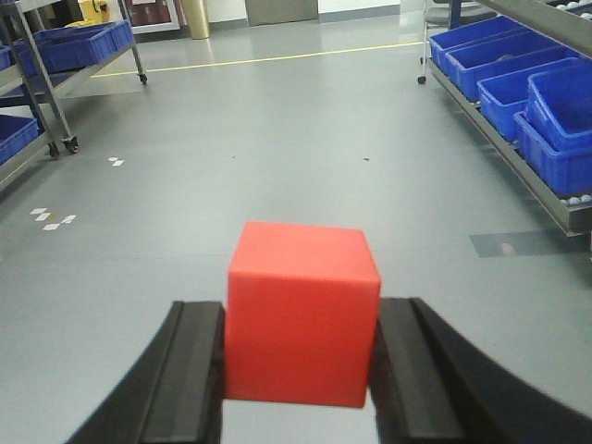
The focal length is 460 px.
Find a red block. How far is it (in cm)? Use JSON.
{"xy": [305, 282], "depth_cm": 10.2}
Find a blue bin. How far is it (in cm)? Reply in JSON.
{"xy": [560, 94], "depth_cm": 154.8}
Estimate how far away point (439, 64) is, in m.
2.56
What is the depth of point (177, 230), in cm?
193.5
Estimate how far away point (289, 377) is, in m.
0.11
